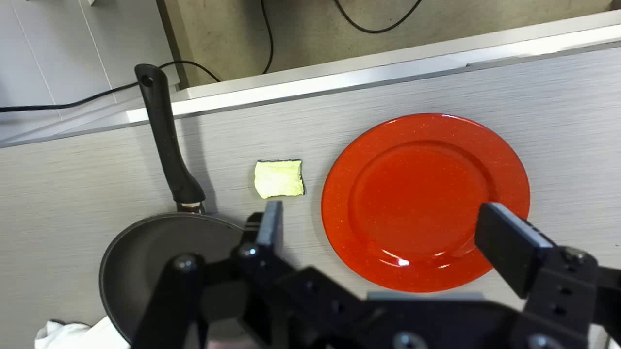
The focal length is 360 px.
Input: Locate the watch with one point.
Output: I can't find the watch in this picture.
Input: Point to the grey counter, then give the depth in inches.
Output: [572, 146], 16.7 in
